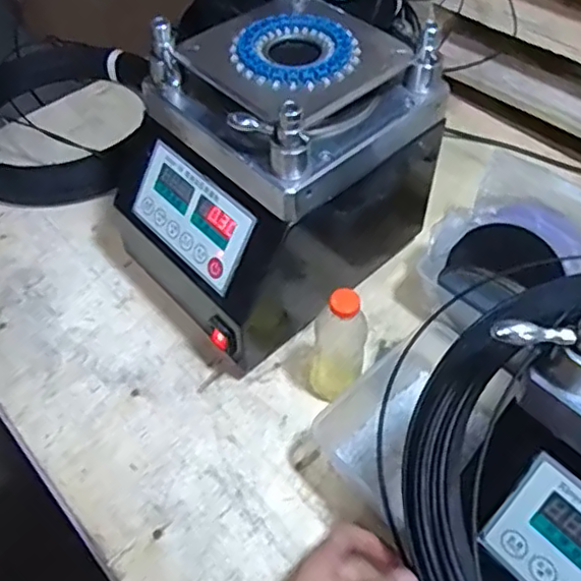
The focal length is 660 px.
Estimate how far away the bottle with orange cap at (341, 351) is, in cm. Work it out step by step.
Endpoints: (345, 287), (331, 401)
Actual size ≈ 11.0 cm
Apparent size = sqrt((345 - 331)^2 + (401 - 287)^2) = 115 px
Depth = focal length * actual size / apparent size = 660 * 11.0 / 115 = 63.1 cm
